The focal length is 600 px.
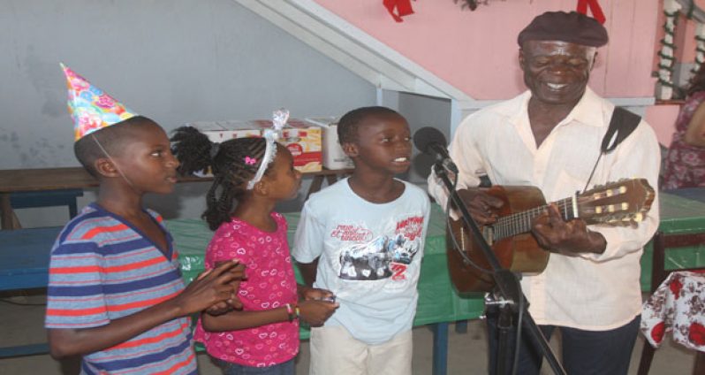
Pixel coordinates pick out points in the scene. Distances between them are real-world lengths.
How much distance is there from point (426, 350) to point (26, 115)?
383 cm

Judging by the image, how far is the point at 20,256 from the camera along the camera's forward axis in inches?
103

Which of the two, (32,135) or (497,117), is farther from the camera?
(32,135)

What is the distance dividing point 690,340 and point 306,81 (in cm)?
397

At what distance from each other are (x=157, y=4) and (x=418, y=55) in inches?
98.2

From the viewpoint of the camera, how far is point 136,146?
1.61 m

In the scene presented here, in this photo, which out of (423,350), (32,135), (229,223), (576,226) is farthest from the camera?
(32,135)

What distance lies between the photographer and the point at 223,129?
4.07 metres

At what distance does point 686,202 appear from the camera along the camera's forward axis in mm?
3385

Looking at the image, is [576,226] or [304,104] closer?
[576,226]

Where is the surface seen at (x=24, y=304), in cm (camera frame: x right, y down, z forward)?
(-230, 82, 421)

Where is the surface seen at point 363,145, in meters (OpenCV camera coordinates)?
(0.04, -0.14, 2.05)

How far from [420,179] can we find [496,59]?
1801 mm

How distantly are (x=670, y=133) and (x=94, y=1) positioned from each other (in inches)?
205

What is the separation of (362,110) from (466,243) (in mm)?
682

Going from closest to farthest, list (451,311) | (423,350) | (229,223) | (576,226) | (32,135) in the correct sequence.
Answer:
(576,226), (229,223), (451,311), (423,350), (32,135)

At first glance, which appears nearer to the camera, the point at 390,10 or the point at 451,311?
the point at 451,311

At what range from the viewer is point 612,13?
429 cm

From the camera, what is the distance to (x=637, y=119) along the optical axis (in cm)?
172

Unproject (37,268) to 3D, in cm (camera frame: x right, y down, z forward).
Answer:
(-130, 33, 248)

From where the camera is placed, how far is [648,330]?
2770 mm

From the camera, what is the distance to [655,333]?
109 inches

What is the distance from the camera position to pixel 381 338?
6.61ft
